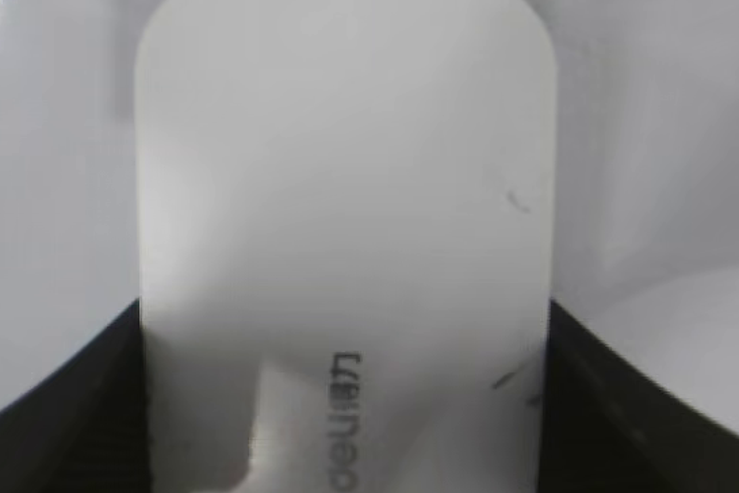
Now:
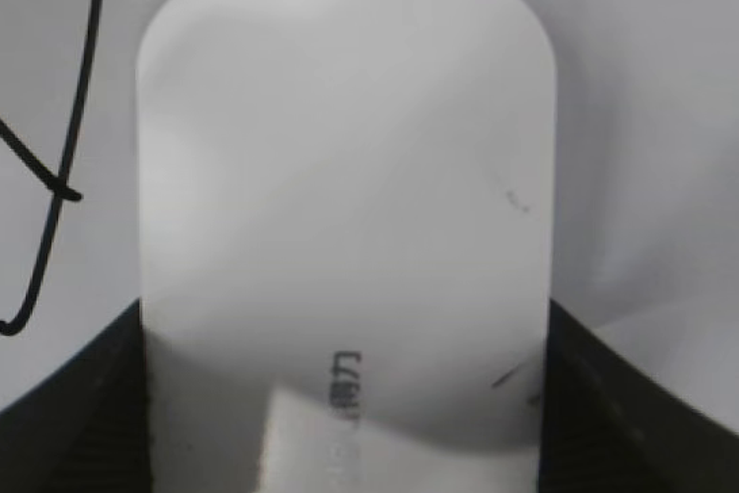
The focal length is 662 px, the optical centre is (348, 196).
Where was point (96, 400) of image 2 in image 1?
on the gripper
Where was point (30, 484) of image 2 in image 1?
on the gripper
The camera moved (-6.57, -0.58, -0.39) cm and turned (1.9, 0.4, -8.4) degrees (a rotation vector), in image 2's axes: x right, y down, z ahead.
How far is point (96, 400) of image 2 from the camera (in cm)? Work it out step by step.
In image 1: it moves with the camera, so can't triangulate
Depth by eye ≈ 8.3 cm
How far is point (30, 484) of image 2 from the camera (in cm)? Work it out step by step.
In image 1: it moves with the camera, so can't triangulate
Depth by eye ≈ 6.7 cm
